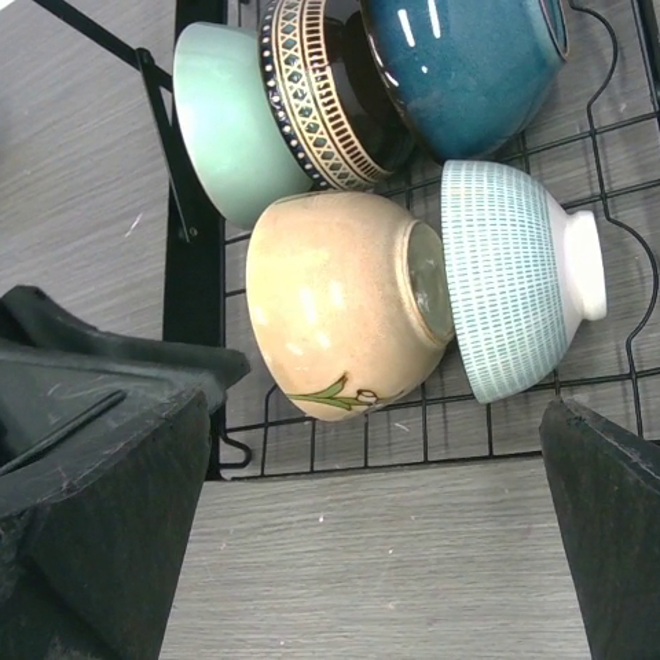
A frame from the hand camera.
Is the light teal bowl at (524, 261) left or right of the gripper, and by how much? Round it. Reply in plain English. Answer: The left/right gap between the gripper fingers and the light teal bowl at (524, 261) measures 0.06 meters right.
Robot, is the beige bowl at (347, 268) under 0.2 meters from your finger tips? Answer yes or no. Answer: Yes.
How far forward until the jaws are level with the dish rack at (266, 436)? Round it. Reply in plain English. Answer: The forward offset of the dish rack from the gripper's fingertips along the approach axis is 0.12 meters.
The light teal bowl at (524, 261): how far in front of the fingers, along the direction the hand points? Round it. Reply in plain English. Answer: In the pointing direction, the distance still to close between the jaws and the light teal bowl at (524, 261) is 0.08 meters.
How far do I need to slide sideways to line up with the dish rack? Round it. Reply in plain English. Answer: To line the gripper up with the dish rack, it needs to move 0.07 meters left.
